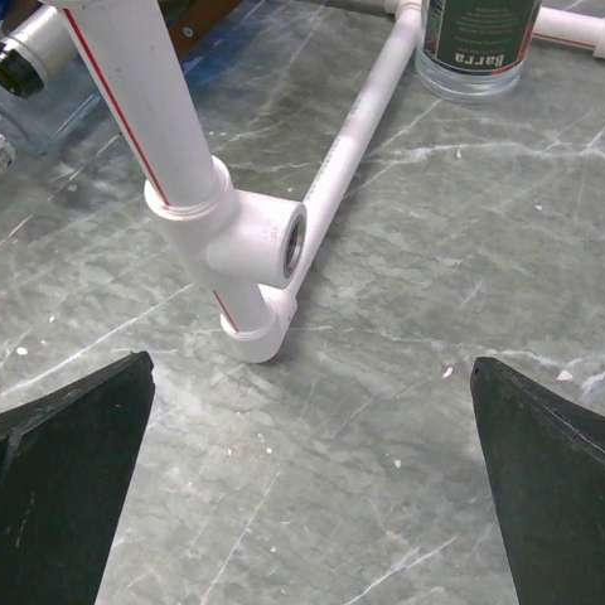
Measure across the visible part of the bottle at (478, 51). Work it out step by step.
True size ≈ 8.7 cm
Edges: (416, 51), (526, 51)
Apparent size = 526 - 416 = 110 px
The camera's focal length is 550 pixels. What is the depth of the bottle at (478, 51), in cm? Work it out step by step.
Depth = focal length · true size / apparent size = 550 · 8.7 / 110 = 43.5 cm
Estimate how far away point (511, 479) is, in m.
0.12
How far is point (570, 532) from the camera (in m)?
0.09
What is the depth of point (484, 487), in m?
0.32
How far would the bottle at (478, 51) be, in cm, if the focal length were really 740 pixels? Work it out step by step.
Depth = focal length · true size / apparent size = 740 · 8.7 / 110 = 58.5 cm
